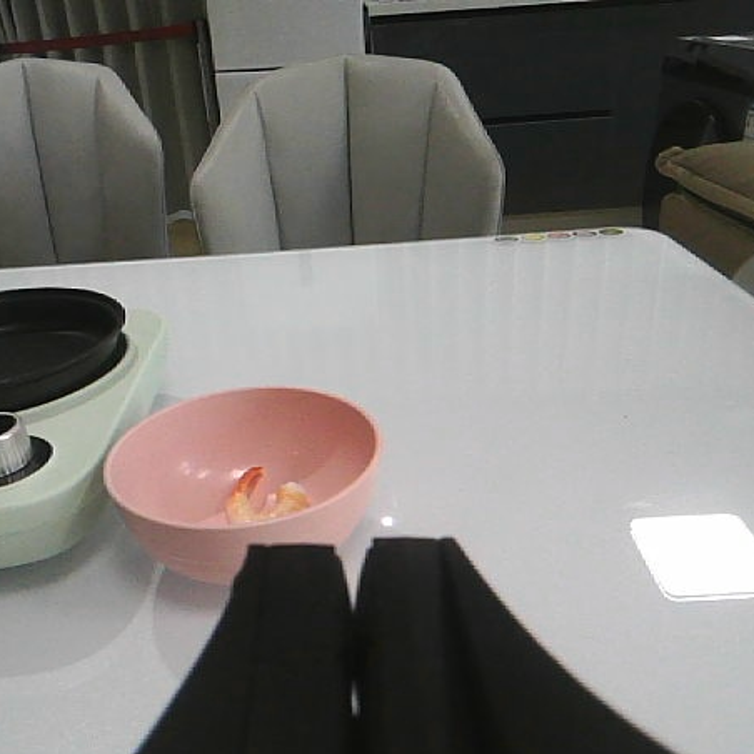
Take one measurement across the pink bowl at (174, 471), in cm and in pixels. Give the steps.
True size ≈ 12.6 cm
Opposite edges: (125, 520), (377, 430)
Apparent size = √((377 − 125)² + (520 − 430)²) = 268 px
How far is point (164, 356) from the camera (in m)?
0.544
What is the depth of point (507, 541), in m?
0.413
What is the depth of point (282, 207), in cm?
131.9
